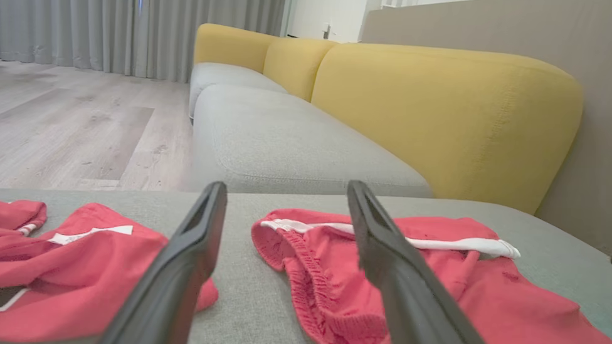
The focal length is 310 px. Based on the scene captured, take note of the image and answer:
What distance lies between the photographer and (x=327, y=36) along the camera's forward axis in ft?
7.53

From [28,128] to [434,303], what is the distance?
188.7 cm

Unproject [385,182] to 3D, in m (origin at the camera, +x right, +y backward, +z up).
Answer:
(0.183, -0.721, -0.025)

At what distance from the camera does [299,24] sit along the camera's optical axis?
2.87 m

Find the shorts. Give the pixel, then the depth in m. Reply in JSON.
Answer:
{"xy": [511, 310], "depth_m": 0.274}

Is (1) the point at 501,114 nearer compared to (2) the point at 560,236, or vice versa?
(2) the point at 560,236

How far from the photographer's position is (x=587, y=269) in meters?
0.44

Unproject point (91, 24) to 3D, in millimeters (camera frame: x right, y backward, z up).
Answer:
(-2132, -2831, 1475)

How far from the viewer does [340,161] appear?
0.73 meters

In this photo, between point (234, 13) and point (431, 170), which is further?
point (234, 13)

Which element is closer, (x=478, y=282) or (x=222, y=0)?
(x=478, y=282)

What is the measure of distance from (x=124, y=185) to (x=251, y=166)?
2.392ft

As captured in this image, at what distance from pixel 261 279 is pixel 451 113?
2.437 feet

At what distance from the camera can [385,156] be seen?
88.1 cm

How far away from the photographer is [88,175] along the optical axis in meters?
1.09

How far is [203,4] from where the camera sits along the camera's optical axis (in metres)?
3.12

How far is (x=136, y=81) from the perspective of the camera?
288.3 cm

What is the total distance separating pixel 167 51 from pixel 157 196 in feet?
11.01
